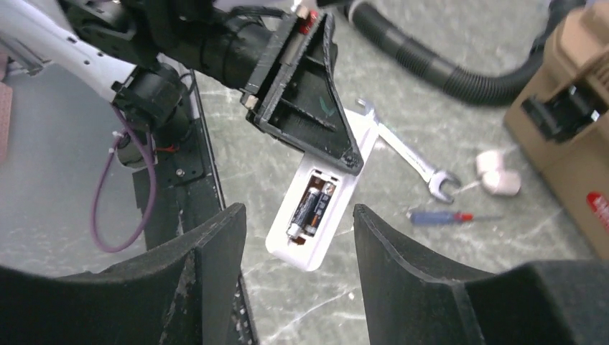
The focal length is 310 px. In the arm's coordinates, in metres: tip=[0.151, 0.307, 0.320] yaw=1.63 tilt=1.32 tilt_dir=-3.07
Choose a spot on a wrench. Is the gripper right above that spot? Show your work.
Wrench: at (437, 176)
Going straight down, the gripper lands at: (311, 254)
Error right in the picture ≈ 0.179 m
Error up in the picture ≈ 0.152 m
Picture right, in the arm's axes = (cos(yaw), sin(yaw)) = (cos(1.63), sin(1.63)) = (-0.059, 0.998)
Picture up, in the arm's axes = (-sin(yaw), cos(yaw)) = (-0.998, -0.059)
Move = error right * picture right + error up * picture up = 0.179 * (-0.059, 0.998) + 0.152 * (-0.998, -0.059) = (-0.162, 0.170) m
New position = tip + move = (0.151, 0.307) + (-0.162, 0.170) = (-0.011, 0.477) m
Distance to move = sqrt((-0.162)^2 + 0.170^2) = 0.235 m
Lined up (within 0.02 m)? 0.235 >= 0.02, so no
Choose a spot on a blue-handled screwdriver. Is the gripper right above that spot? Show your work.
Blue-handled screwdriver: at (421, 217)
Going straight down, the gripper lands at: (311, 254)
Error right in the picture ≈ 0.147 m
Error up in the picture ≈ 0.088 m
Picture right, in the arm's axes = (cos(yaw), sin(yaw)) = (cos(1.63), sin(1.63)) = (-0.059, 0.998)
Picture up, in the arm's axes = (-sin(yaw), cos(yaw)) = (-0.998, -0.059)
Move = error right * picture right + error up * picture up = 0.147 * (-0.059, 0.998) + 0.088 * (-0.998, -0.059) = (-0.096, 0.142) m
New position = tip + move = (0.151, 0.307) + (-0.096, 0.142) = (0.055, 0.449) m
Distance to move = sqrt((-0.096)^2 + 0.142^2) = 0.171 m
Lined up (within 0.02 m)? 0.171 >= 0.02, so no
